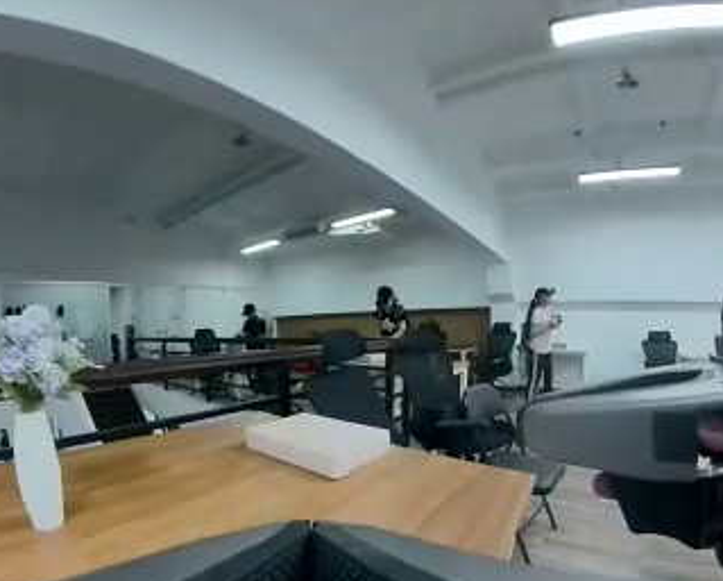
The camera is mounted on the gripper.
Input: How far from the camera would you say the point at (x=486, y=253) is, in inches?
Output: 198.2
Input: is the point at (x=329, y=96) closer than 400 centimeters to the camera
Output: Yes
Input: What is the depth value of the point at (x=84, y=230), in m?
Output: 4.631
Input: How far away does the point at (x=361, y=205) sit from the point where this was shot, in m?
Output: 6.204
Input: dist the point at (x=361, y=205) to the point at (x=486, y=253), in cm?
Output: 234.9
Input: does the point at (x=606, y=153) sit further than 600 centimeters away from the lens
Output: No
